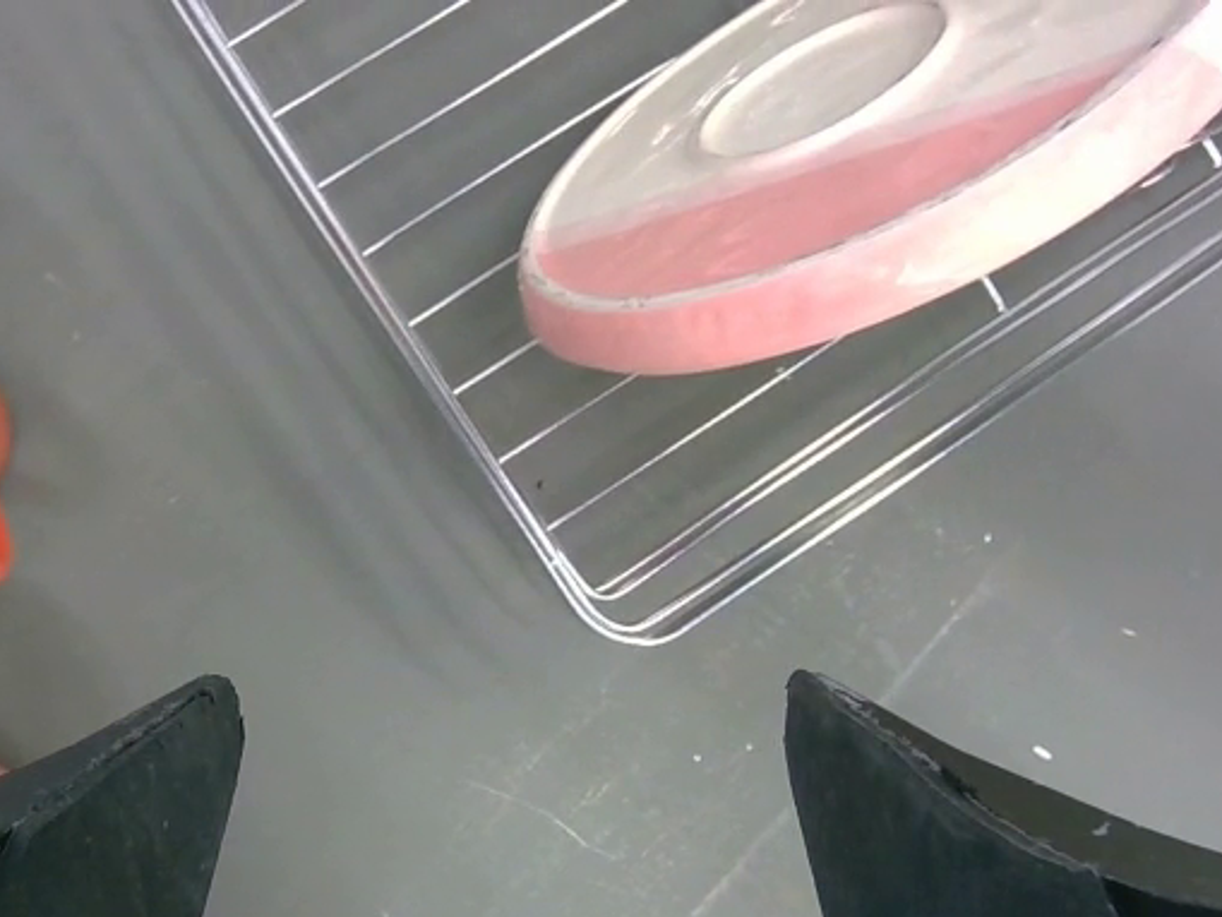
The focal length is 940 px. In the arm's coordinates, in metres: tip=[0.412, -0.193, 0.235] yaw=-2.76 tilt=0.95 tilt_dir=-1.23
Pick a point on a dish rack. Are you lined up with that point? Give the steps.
Dish rack: pixel (418, 121)
Spot straight below the gripper: (482, 669)
Gap right in the picture ≈ -0.026 m
Gap up in the picture ≈ 0.213 m
Picture right, in the arm's axes = (cos(yaw), sin(yaw)) = (cos(-2.76), sin(-2.76)) = (-0.928, -0.372)
Picture up, in the arm's axes = (-sin(yaw), cos(yaw)) = (0.372, -0.928)
Move = gap right * picture right + gap up * picture up = -0.026 * (-0.928, -0.372) + 0.213 * (0.372, -0.928) = (0.103, -0.188) m
Target = tip + move = (0.412, -0.193) + (0.103, -0.188) = (0.515, -0.381) m
Distance to move = sqrt(0.103^2 + (-0.188)^2) = 0.214 m
Lined up (within 0.02 m)? 0.214 >= 0.02, so no
